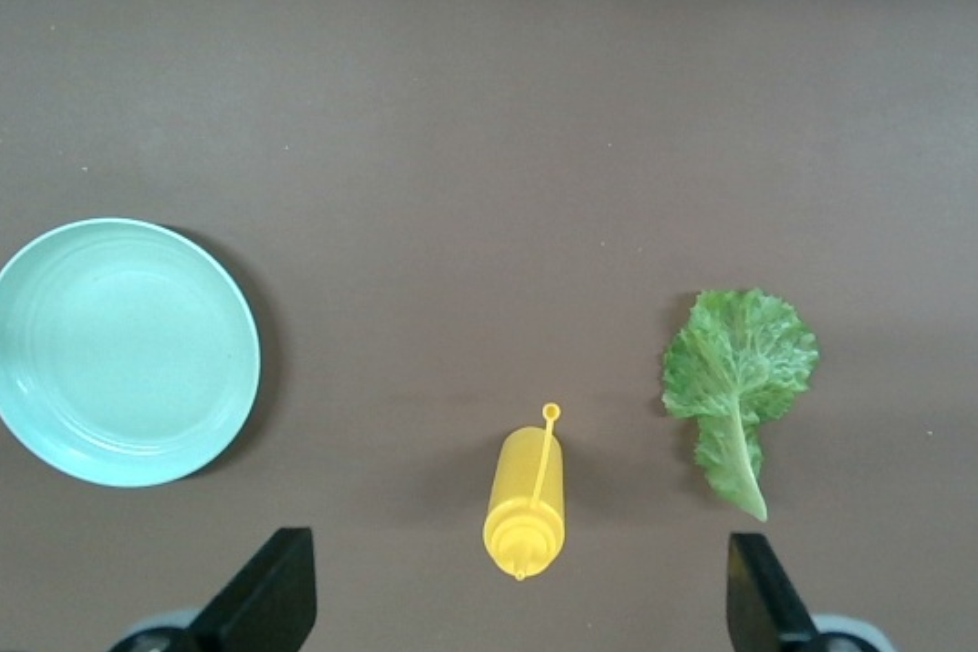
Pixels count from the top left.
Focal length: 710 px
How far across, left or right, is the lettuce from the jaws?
Right 5.6 in
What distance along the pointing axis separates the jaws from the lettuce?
About 14.4 in
